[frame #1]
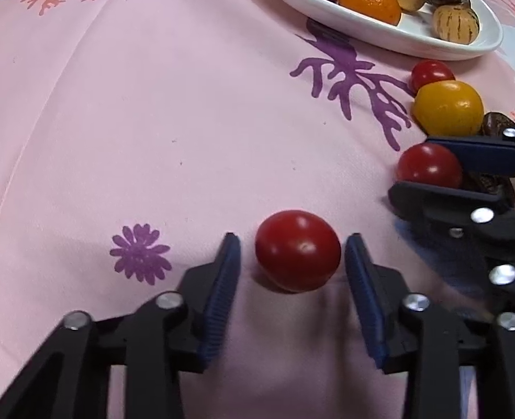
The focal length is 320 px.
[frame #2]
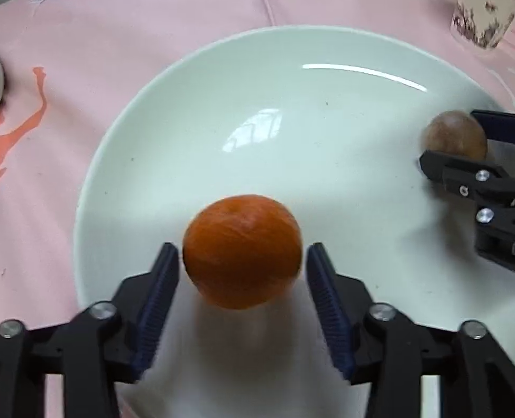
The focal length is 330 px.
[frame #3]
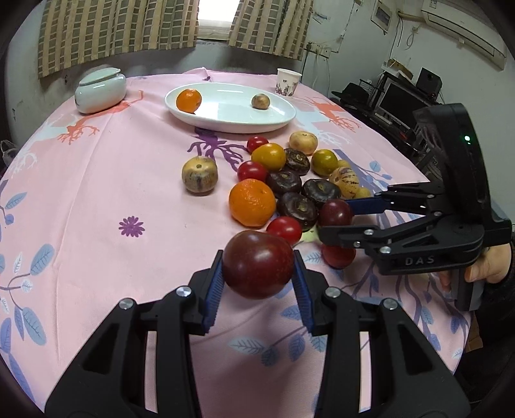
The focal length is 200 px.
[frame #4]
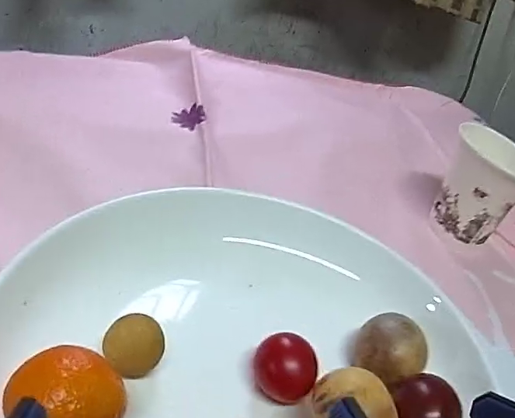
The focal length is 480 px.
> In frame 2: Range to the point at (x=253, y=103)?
7.3 inches
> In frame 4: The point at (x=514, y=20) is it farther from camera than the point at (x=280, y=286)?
yes
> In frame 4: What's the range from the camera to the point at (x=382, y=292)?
10.6 inches
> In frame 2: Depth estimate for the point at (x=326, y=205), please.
6.4 inches
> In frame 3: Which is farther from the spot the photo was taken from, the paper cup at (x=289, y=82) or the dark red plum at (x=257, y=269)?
the paper cup
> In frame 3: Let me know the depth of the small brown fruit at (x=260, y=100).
14.8 inches
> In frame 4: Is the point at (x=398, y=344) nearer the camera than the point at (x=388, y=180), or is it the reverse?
the point at (x=398, y=344)
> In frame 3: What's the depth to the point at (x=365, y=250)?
4.9 inches
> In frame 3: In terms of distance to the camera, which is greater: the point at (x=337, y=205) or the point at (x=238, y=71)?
the point at (x=238, y=71)
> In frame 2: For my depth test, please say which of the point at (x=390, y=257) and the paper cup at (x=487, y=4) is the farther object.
the paper cup at (x=487, y=4)
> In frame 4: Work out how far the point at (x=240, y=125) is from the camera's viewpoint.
15.3 inches
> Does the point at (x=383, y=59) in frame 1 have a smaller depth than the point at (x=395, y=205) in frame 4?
yes
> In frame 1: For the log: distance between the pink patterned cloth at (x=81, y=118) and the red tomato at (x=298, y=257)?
5.2 inches
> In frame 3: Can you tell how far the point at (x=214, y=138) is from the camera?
10.9 inches
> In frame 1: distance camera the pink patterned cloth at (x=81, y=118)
5.9 inches
